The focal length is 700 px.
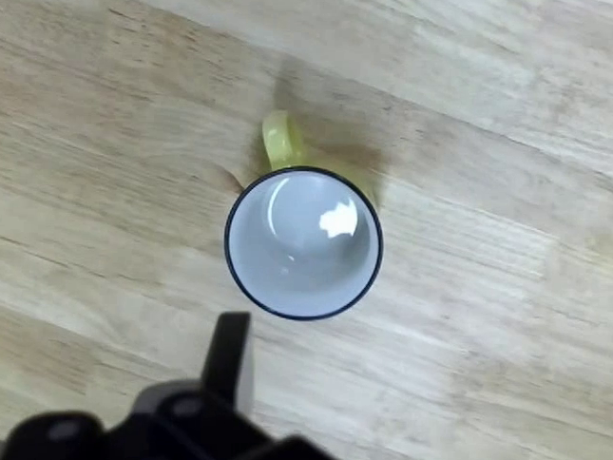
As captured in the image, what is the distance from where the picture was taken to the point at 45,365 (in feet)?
1.838

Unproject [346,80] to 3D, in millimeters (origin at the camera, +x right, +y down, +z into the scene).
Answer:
(27, -101, 473)

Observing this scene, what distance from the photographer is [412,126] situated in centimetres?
47.6

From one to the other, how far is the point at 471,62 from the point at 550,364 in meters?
0.227

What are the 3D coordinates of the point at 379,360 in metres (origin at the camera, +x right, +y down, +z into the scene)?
(0.056, 0.099, 0.525)

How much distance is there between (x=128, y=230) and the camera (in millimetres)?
520

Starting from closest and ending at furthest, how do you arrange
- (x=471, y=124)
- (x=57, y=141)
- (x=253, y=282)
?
1. (x=253, y=282)
2. (x=471, y=124)
3. (x=57, y=141)

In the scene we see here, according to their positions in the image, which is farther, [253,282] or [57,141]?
[57,141]

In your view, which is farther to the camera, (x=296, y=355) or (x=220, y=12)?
(x=296, y=355)

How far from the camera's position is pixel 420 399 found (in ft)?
1.739

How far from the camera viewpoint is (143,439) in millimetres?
113

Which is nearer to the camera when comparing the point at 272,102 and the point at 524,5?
the point at 524,5

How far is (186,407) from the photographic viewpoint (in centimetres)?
11.3

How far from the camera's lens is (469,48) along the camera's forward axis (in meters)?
0.459

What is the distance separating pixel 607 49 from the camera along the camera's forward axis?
1.475 feet

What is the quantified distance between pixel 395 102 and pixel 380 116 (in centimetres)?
1.4

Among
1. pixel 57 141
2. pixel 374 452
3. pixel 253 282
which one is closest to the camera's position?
pixel 253 282

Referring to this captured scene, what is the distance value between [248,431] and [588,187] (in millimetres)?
421

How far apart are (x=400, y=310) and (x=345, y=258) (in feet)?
0.207

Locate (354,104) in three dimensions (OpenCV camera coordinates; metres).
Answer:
(0.032, -0.085, 0.477)

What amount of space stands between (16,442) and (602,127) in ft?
1.450

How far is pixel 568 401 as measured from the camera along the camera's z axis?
1.694ft

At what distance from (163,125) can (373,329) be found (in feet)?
0.697
